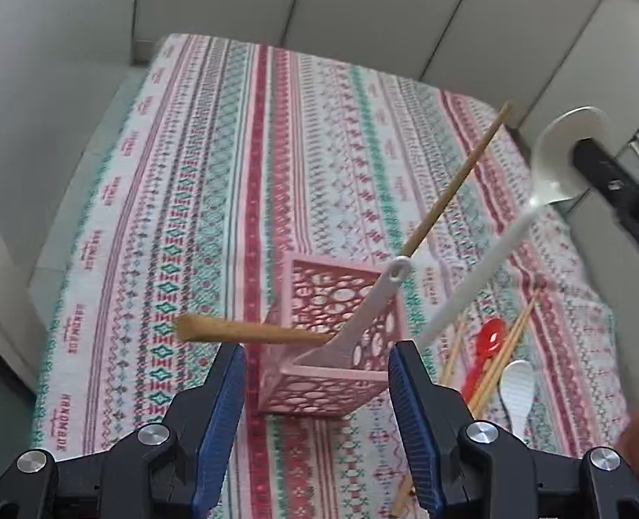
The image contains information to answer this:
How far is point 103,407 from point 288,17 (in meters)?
0.994

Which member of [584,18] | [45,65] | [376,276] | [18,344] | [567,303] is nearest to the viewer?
[376,276]

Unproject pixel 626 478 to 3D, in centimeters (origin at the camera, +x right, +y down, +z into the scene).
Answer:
(6.0, 4.4, 5.8)

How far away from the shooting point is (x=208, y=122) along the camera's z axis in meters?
0.462

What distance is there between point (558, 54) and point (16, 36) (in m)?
1.330

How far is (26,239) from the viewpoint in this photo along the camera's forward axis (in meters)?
0.570

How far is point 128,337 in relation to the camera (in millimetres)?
290

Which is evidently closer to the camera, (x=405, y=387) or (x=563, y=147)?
(x=405, y=387)

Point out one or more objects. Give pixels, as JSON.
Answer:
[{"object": "white spoon", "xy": [491, 257]}, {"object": "pink basket", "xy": [326, 332]}]

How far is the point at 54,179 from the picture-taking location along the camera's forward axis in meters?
0.656

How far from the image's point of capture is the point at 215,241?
1.184 feet

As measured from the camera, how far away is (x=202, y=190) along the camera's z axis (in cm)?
40.2

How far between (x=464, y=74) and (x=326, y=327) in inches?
41.97

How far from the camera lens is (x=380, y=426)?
0.314m

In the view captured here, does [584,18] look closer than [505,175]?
No

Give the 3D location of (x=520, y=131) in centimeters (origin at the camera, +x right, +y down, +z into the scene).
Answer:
(67.4, -42.3, 125.5)

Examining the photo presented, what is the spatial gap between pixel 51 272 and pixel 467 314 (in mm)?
656

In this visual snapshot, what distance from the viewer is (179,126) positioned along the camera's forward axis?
17.48 inches
